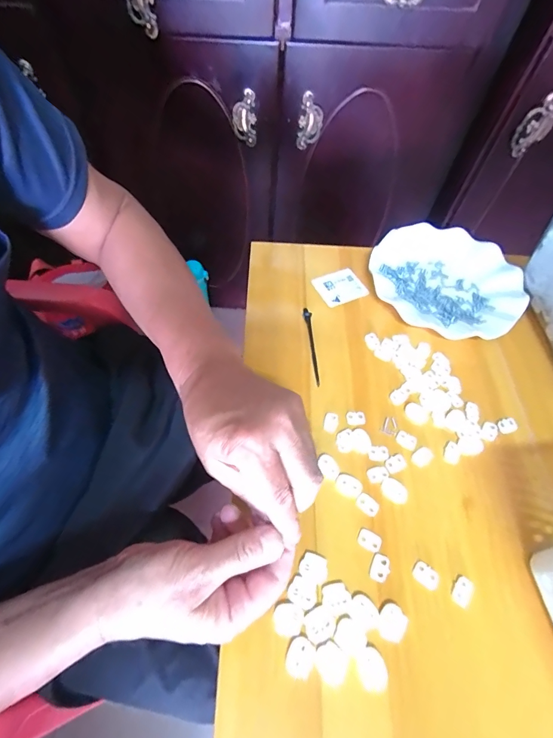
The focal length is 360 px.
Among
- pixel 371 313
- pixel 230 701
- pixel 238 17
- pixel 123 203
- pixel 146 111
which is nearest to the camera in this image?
pixel 230 701

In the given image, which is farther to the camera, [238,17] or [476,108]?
[476,108]

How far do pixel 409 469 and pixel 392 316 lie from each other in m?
0.190

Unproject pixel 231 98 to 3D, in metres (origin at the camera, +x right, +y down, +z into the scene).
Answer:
(-0.079, -0.457, 0.600)

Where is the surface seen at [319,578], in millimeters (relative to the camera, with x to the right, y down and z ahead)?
(34, 171, 301)

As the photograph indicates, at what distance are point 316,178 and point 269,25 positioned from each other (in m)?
0.235

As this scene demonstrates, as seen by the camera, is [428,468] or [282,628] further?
[428,468]

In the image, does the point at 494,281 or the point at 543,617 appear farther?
the point at 494,281

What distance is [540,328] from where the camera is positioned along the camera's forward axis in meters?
0.448

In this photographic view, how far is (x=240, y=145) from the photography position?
2.191 ft

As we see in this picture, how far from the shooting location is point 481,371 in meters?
0.420

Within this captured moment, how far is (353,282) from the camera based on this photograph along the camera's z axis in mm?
482

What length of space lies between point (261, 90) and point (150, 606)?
0.718 metres

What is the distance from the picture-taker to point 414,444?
369 millimetres

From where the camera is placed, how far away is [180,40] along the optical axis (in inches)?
20.69

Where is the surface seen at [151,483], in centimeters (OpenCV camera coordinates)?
(-13.6, 12.3, 38.4)

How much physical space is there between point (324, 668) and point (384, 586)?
0.075m

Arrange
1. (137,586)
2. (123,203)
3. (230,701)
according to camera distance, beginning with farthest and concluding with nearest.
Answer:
(123,203), (230,701), (137,586)

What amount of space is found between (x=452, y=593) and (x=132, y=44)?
2.577 feet

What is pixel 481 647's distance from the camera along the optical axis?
284mm

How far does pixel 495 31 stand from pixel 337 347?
1.708 ft

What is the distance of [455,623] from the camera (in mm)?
293

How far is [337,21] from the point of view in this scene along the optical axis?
0.517 meters
